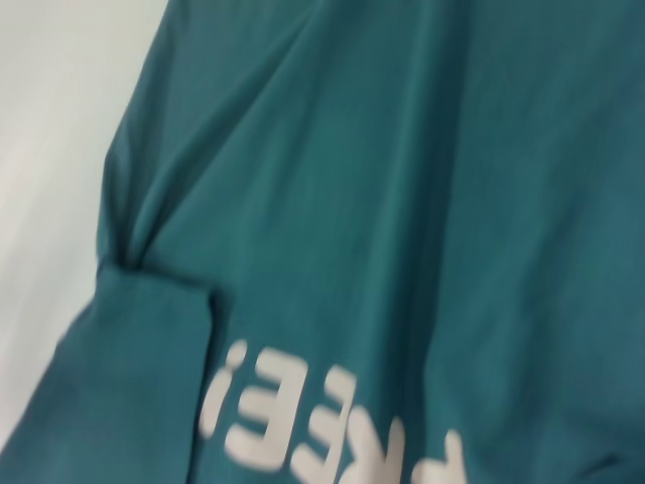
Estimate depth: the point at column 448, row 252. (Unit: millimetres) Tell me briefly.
It's 279 mm away.
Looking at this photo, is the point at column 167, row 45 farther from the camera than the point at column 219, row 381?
Yes
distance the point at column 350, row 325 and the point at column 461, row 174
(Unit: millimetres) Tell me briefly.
My estimate is 89 mm.
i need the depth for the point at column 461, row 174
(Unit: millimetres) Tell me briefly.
It's about 289 mm away.
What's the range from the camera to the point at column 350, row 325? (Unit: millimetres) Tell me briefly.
Roughly 293 mm.
